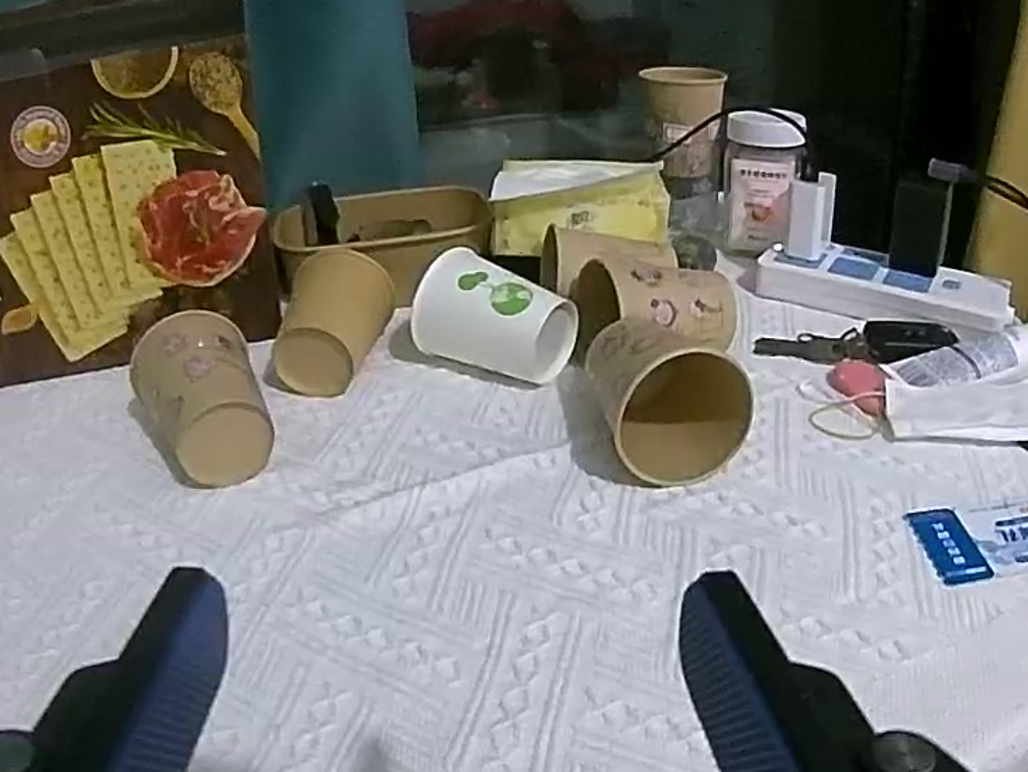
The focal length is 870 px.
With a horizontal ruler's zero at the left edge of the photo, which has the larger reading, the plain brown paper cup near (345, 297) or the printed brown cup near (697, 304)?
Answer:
the printed brown cup
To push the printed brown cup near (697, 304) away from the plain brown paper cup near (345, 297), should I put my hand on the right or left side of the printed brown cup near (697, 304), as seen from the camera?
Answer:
left
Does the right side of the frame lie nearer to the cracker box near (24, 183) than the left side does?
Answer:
no
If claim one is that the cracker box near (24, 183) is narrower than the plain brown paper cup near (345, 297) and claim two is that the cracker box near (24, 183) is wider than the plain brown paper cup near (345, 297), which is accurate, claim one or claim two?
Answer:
claim two
